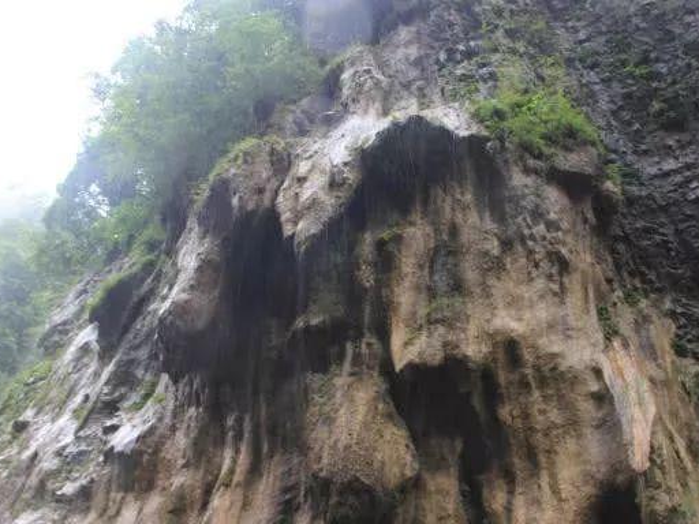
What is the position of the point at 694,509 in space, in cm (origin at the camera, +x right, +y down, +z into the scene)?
(474, 341, 990)

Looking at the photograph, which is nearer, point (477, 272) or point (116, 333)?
point (477, 272)

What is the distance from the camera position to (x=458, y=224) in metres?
12.2

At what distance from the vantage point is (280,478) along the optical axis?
12182 mm

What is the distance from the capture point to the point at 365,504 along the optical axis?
10.1 meters

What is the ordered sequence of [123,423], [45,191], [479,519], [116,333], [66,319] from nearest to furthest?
[479,519], [123,423], [116,333], [66,319], [45,191]

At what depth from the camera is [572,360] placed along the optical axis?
10.4 meters

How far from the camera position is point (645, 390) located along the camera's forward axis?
35.7ft

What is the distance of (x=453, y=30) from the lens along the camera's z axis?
738 inches

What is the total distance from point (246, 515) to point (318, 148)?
7.25 m

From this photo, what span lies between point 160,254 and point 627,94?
516 inches

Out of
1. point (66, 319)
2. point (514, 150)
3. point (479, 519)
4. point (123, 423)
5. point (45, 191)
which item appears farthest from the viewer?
point (45, 191)

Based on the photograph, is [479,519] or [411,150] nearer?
[479,519]

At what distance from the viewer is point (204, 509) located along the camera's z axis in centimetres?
1314

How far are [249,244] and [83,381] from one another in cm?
981

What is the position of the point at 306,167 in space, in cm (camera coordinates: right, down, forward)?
(-86, -189, 1421)

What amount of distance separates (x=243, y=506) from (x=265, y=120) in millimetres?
10409

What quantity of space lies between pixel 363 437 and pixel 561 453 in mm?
2787

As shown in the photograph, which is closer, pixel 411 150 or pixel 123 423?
pixel 411 150

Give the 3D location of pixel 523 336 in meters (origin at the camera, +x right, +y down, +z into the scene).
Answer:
(2.62, 1.12, 10.81)

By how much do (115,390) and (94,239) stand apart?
11056 millimetres

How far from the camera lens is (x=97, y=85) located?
2695 cm

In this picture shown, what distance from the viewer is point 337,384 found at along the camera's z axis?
37.5 ft
